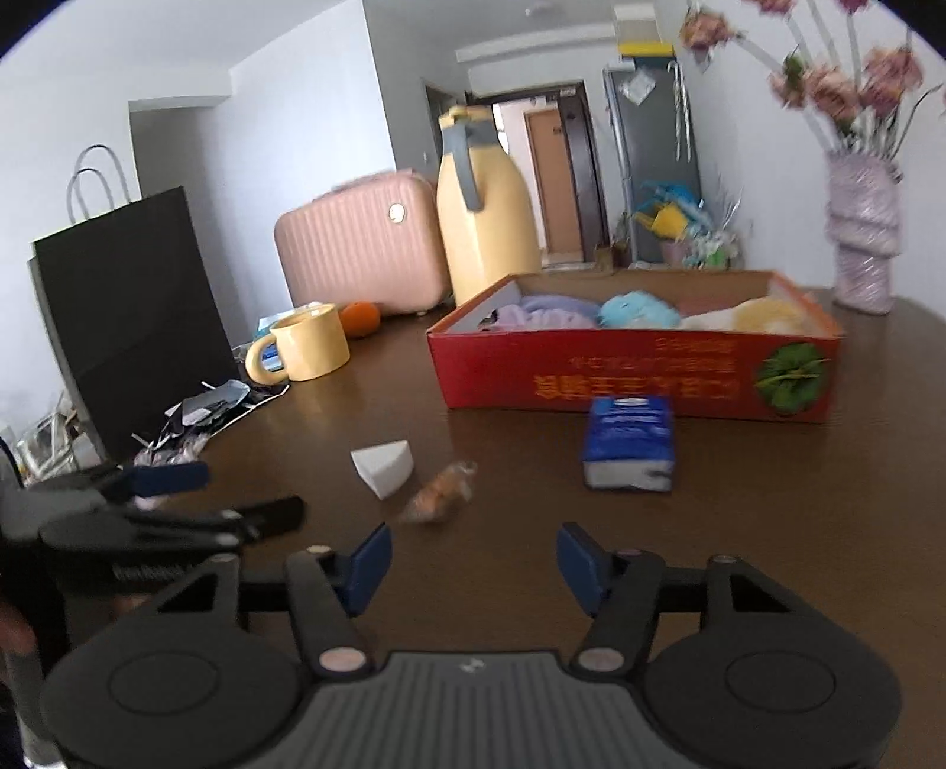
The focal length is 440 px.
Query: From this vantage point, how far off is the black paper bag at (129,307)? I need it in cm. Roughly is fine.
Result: approximately 44 centimeters
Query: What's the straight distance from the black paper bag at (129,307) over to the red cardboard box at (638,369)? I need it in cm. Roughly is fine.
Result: approximately 61 centimeters
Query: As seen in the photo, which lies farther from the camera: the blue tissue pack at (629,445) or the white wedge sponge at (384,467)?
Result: the white wedge sponge
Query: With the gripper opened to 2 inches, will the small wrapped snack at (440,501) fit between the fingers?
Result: yes
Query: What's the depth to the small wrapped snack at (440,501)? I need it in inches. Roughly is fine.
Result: approximately 11 inches
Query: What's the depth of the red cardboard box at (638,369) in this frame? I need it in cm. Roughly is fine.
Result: approximately 30 centimeters
